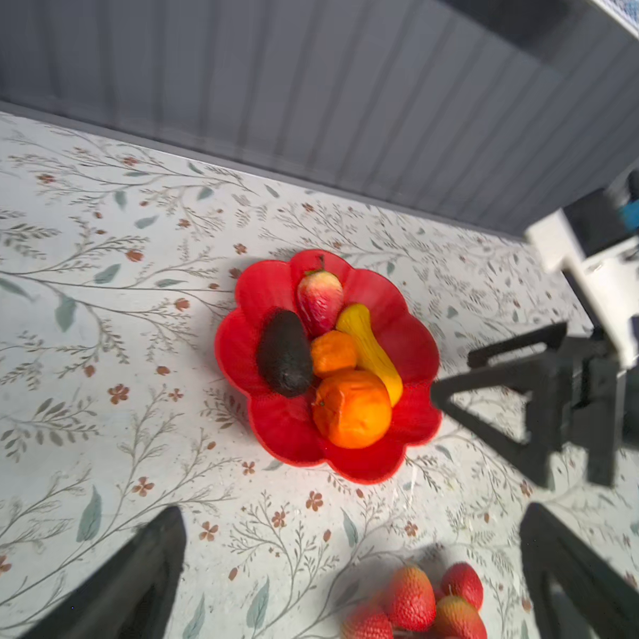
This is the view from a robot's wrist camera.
Q: If the gripper visits the red-yellow pointed fruit seen at (410,602) and then comes home, is the outward part of the trip rightward as seen from the wrist camera?
A: Yes
Q: Coming at the red-yellow pointed fruit seen at (410,602) from the side opposite the gripper: is that from the right or left in the image?
A: Right
Q: If y counts upward from the bottom of the image, does min(y of the red-yellow pointed fruit seen at (410,602), y of the yellow oblong fruit seen at (353,322)) equal the y of the red-yellow pointed fruit seen at (410,602)?
A: Yes
Q: In a depth map coloured red for near and blue for far, would the red-yellow pointed fruit seen at (410,602) be bluer than the yellow oblong fruit seen at (353,322)?
A: No
Q: Going from the top of the image toward the bottom, which do you get to later: the red-yellow pointed fruit seen at (410,602) or the yellow oblong fruit seen at (353,322)?
A: The red-yellow pointed fruit
